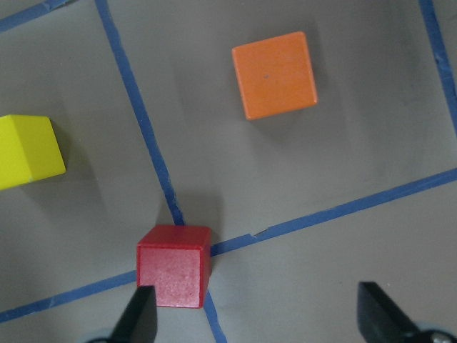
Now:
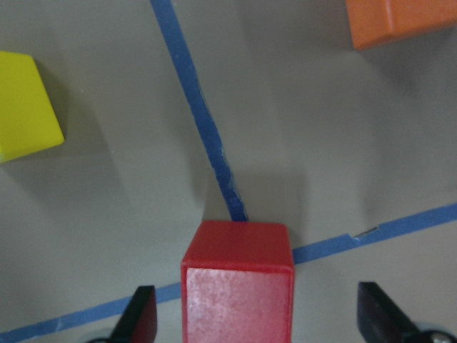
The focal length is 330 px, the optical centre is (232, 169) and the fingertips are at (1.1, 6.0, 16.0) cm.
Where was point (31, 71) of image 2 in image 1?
[47, 126]
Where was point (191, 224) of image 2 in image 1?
[148, 227]
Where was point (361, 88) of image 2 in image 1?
[253, 142]
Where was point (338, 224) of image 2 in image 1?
[243, 227]
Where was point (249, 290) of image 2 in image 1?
[177, 261]
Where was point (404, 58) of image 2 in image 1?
[276, 125]
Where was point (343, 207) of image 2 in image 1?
[245, 216]
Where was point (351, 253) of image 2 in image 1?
[251, 246]
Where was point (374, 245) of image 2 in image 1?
[265, 241]
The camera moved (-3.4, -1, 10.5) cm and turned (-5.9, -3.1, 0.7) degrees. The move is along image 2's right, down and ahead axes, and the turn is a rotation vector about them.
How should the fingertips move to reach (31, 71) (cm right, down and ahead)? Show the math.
In image 1: (47, 126)
Lens distortion: small
Corrected for the turn = (47, 126) rotated by (5.9, 3.1, -0.7) degrees = (66, 95)
Parallax in x = 66 - 31 = 35 px
Pixels from centre = 66 - 232 = -166 px
Depth = (focal length · move right - pixels from centre · move ahead) / parallax = (330 · (-3.4) - (-166) · 10.5) / 35 = (-1122 - (-1743)) / 35 = 621 / 35 = 17.7 cm
Right of the camera = (x - centre x) · depth / focal length = (31 - 232) · 17.7 / 330 = -10.8 cm
Down from the camera = (y - centre y) · depth / focal length = (71 - 169) · 17.7 / 330 = -5.3 cm
Offset = (right, down, depth) - fingertips = (-10.8, -5.3, 17.7) - (1.1, 6.0, 16.0) = (-11.9, -11.3, 1.7) cm
Is that point where the fingertips would close? no
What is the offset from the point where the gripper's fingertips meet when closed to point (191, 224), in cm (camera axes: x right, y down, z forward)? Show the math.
In image 1: (148, 227)
Lens distortion: small
Corrected for the turn = (148, 227) rotated by (5.9, 3.1, -0.7) degrees = (168, 193)
Parallax in y = 193 - 224 = -31 px
Pixels from centre = 193 - 169 = 24 px
Depth = (focal length · move down - pixels from centre · move ahead) / parallax = (330 · (-1) - 24 · 10.5) / (-31) = (-330 - 252) / (-31) = -582 / (-31) = 18.8 cm
Right of the camera = (x - centre x) · depth / focal length = (191 - 232) · 18.8 / 330 = -2.3 cm
Down from the camera = (y - centre y) · depth / focal length = (224 - 169) · 18.8 / 330 = 3.1 cm
Offset = (right, down, depth) - fingertips = (-2.3, 3.1, 18.8) - (1.1, 6.0, 16.0) = (-3.4, -2.9, 2.8) cm
Is that point where the fingertips would close? no
